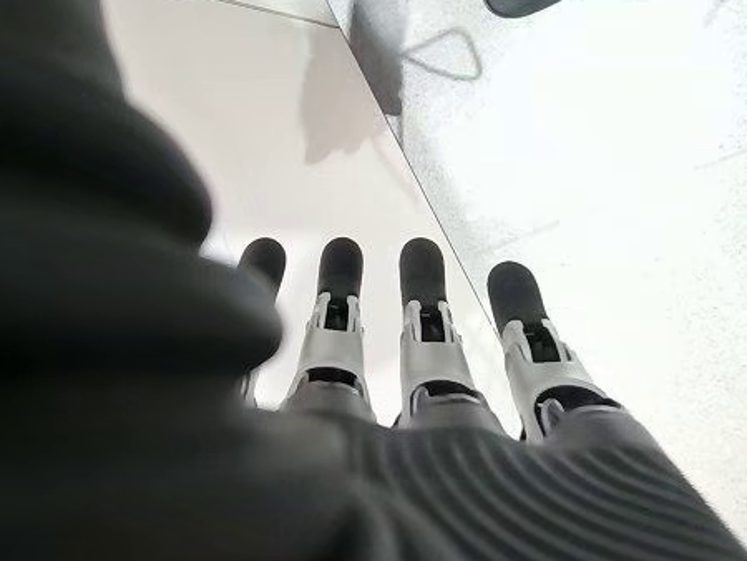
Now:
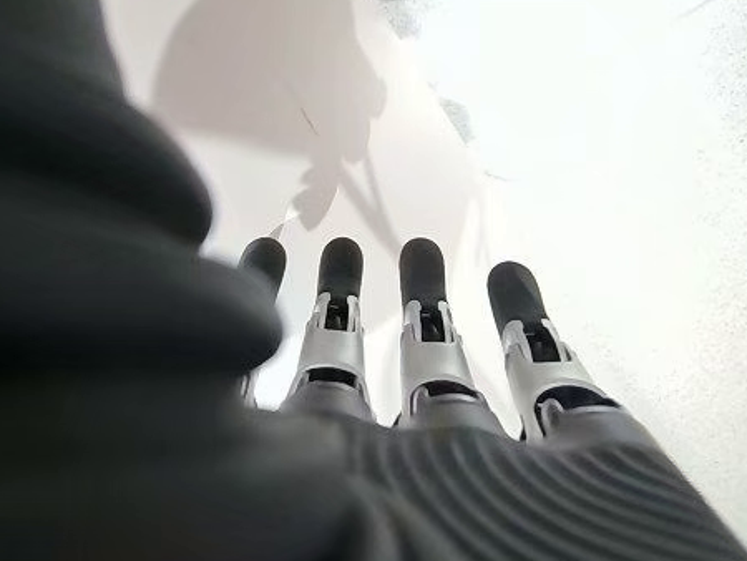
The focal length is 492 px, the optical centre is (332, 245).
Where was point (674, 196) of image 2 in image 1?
[685, 350]
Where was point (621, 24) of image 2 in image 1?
[636, 167]
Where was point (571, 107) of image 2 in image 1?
[579, 241]
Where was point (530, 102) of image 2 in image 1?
[536, 229]
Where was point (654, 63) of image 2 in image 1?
[669, 211]
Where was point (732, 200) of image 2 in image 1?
out of view
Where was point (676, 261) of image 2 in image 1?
[684, 420]
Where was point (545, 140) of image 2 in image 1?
[549, 270]
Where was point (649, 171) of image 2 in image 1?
[659, 319]
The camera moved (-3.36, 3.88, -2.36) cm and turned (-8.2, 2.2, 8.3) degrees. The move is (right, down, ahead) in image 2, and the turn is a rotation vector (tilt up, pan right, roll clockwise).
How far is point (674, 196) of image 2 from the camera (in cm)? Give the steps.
Match in image 1: (685, 350)
Lens distortion: small
Without the rotation = (685, 350) rotated by (8.2, -2.2, -8.3) degrees = (659, 228)
Shift in y = 228 - 196 = 32 px
Pixels from centre = 228 - 245 = -17 px
Depth = (focal length * move down - pixels from centre * move ahead) / shift = (492 * 3.88 - (-17) * (-2.36)) / 32 = (1908.96 - 40.12) / 32 = 1868.84 / 32 = 58.4 cm
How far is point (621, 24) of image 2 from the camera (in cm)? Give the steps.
Match in image 1: (636, 167)
Lens distortion: small
Without the rotation = (636, 167) rotated by (8.2, -2.2, -8.3) degrees = (602, 52)
Shift in y = 52 - 24 = 28 px
Pixels from centre = 52 - 245 = -193 px
Depth = (focal length * move down - pixels from centre * move ahead) / shift = (492 * 3.88 - (-193) * (-2.36)) / 28 = (1908.96 - 455.48) / 28 = 1453.48 / 28 = 51.9 cm
